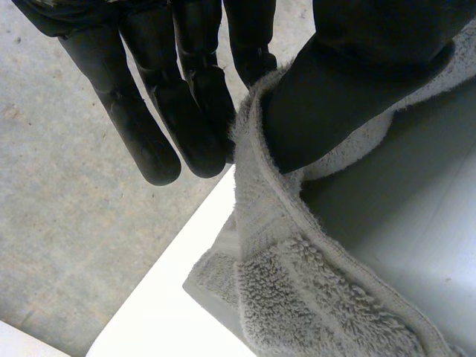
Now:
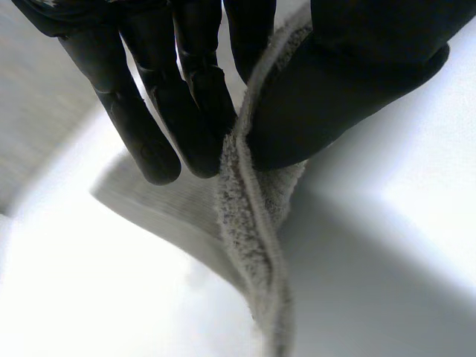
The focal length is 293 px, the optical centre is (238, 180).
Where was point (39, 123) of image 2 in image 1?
[115, 258]
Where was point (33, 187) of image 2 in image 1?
[104, 325]
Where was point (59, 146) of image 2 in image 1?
[132, 279]
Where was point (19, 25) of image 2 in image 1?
[107, 176]
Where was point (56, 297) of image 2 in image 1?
out of view
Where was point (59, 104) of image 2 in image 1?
[133, 238]
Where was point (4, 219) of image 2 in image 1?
out of view
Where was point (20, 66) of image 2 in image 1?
[104, 209]
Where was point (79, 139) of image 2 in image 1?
[150, 270]
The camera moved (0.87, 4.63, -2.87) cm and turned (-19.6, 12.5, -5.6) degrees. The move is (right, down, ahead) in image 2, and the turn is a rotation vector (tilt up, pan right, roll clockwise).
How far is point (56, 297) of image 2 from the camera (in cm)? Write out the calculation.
Same point in image 1: out of view, so can't triangulate
Depth ≈ 35.2 cm
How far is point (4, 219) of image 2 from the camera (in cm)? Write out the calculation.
Same point in image 1: out of view, so can't triangulate
Depth ≈ 59.9 cm
